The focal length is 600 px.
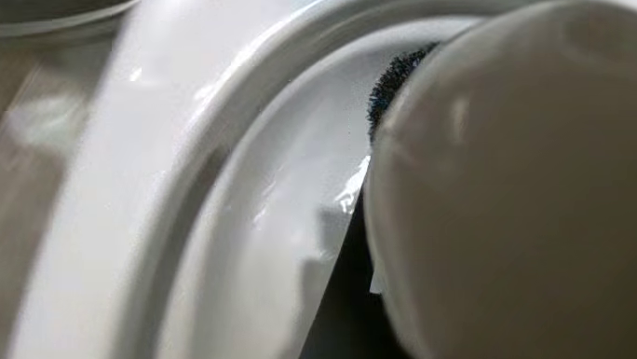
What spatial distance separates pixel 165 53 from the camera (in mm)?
282

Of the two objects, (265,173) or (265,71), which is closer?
(265,71)

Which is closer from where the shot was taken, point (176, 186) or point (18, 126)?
point (176, 186)

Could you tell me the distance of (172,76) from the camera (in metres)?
0.281

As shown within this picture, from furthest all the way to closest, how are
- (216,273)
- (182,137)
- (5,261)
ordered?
(5,261), (216,273), (182,137)

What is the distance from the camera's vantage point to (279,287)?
0.399 meters

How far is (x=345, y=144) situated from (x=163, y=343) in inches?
6.04

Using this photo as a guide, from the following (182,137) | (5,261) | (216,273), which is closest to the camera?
(182,137)

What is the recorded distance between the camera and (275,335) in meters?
0.400

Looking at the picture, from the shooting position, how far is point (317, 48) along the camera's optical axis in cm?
30.8

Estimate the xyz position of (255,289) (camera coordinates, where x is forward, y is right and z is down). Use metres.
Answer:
(0.387, -0.038, 0.068)

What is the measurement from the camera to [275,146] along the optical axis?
0.352 metres

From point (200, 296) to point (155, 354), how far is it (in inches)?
1.53

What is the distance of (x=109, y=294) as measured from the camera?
10.88 inches

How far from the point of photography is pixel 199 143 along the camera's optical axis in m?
0.288

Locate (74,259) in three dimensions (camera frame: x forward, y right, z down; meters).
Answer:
(0.279, -0.104, 0.034)

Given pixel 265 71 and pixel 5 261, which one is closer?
pixel 265 71

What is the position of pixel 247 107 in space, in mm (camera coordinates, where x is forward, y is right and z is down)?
(307, -34, -36)

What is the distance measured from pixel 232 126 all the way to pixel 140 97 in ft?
0.151

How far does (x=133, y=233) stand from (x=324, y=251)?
15.8cm

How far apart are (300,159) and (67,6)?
193 millimetres

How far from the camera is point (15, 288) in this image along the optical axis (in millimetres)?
733
